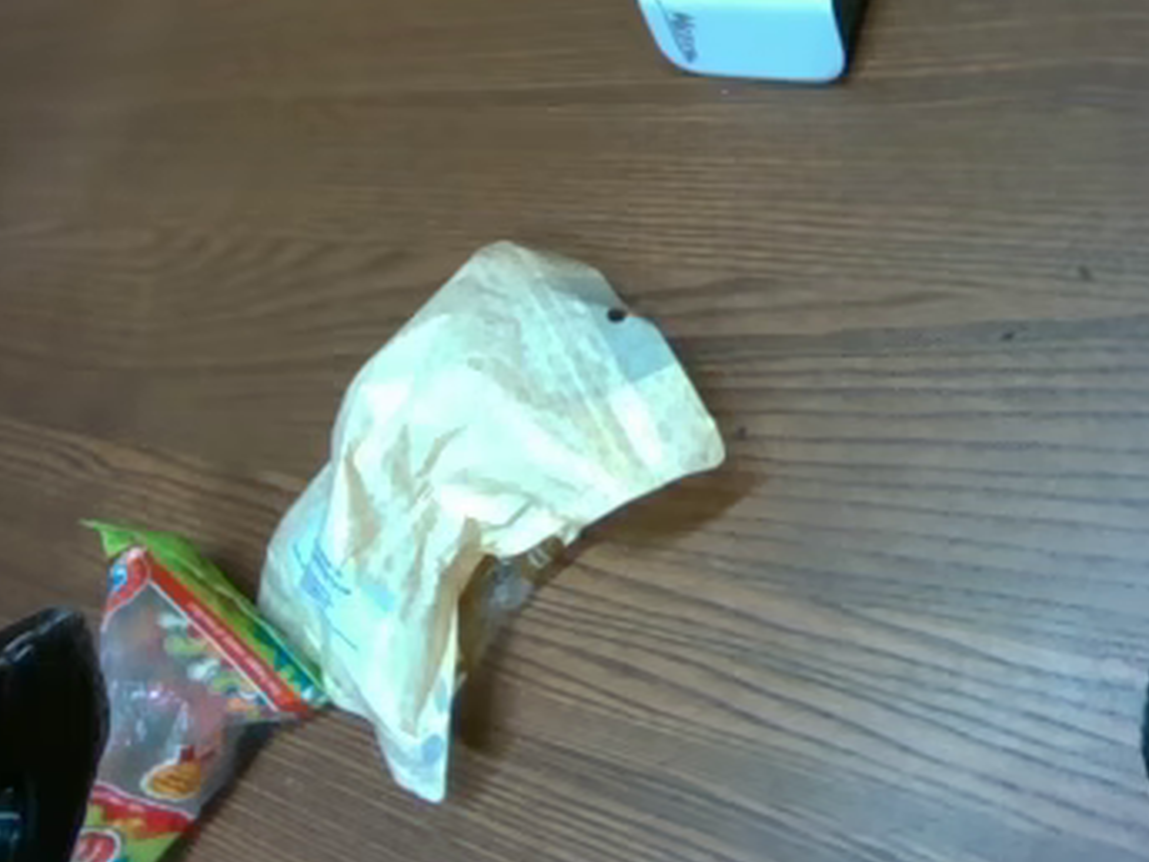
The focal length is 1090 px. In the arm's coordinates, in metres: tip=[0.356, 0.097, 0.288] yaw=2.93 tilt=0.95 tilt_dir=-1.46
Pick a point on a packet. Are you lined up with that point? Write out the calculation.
Packet: pixel (519, 412)
Going straight down, the gripper lands at: (993, 762)
Offset right in the picture ≈ -0.145 m
Offset up in the picture ≈ 0.116 m
Picture right, in the arm's axes = (cos(yaw), sin(yaw)) = (cos(2.93), sin(2.93)) = (-0.978, 0.210)
Picture up, in the arm's axes = (-sin(yaw), cos(yaw)) = (-0.210, -0.978)
Move = offset right × picture right + offset up × picture up = -0.145 × (-0.978, 0.210) + 0.116 × (-0.210, -0.978) = (0.117, -0.144) m
New position = tip + move = (0.356, 0.097) + (0.117, -0.144) = (0.473, -0.047) m
Distance to move = √(0.117² + (-0.144)²) = 0.186 m
Lined up (within 0.02 m)? 0.186 ≥ 0.02, so no
